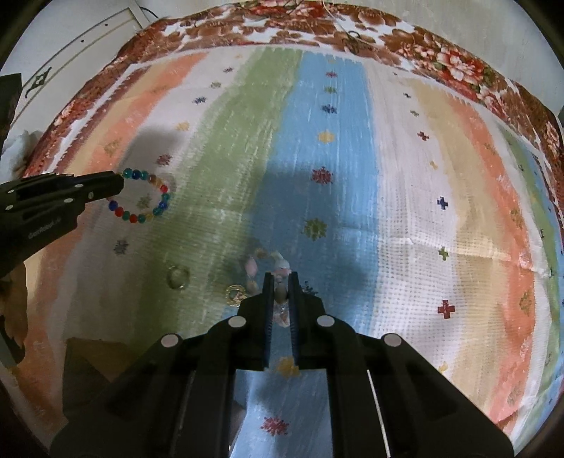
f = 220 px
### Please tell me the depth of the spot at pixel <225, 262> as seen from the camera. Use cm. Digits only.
18

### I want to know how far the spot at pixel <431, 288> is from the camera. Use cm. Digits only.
16

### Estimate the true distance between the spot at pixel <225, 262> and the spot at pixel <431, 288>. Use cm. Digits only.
19

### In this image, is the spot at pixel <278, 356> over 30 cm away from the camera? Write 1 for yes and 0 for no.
0

